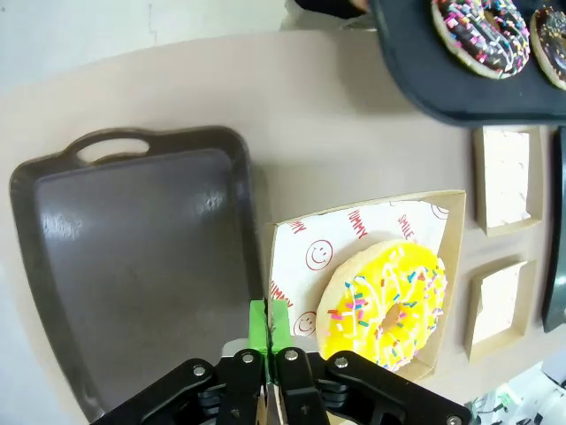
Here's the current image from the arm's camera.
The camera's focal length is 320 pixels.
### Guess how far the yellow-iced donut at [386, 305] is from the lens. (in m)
0.158 m.

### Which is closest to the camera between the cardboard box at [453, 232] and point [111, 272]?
The cardboard box at [453, 232].

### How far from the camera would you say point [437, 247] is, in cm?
18.6 cm.

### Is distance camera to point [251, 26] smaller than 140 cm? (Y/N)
Y.

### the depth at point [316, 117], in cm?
33.6 cm.

